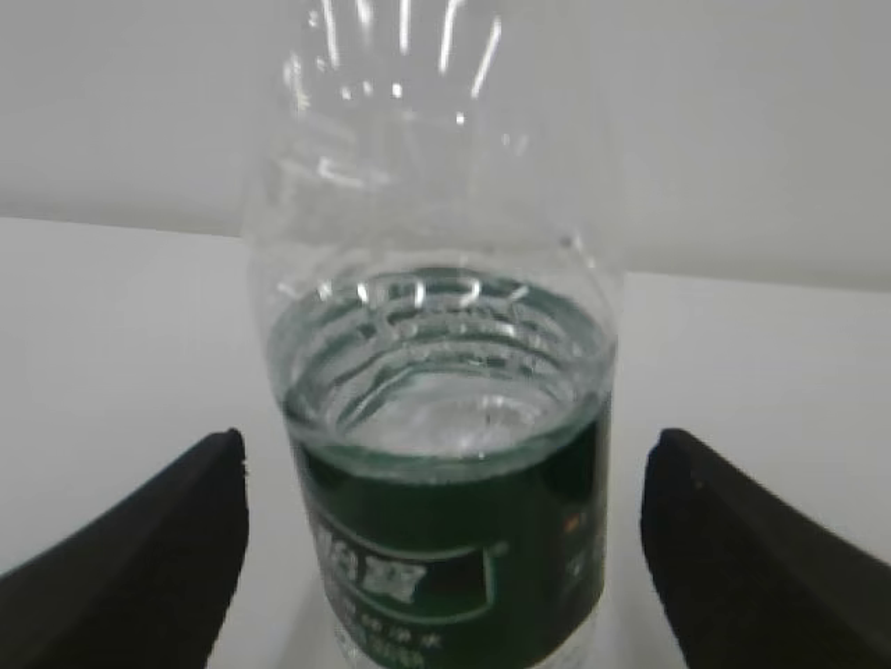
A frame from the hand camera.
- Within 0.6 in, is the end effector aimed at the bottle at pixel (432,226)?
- No
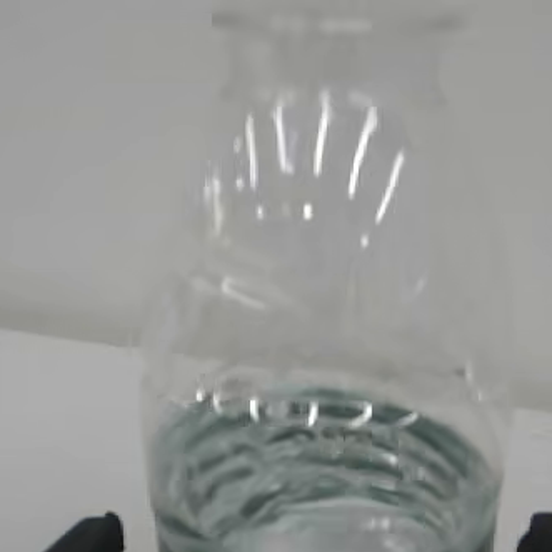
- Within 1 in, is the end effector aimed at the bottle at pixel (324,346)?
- No
